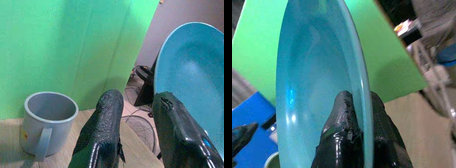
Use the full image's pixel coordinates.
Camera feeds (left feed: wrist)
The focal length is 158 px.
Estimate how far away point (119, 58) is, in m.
0.422
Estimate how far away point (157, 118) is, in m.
0.087
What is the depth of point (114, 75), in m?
0.445
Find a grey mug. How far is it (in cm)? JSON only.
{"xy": [48, 121], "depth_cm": 24.6}
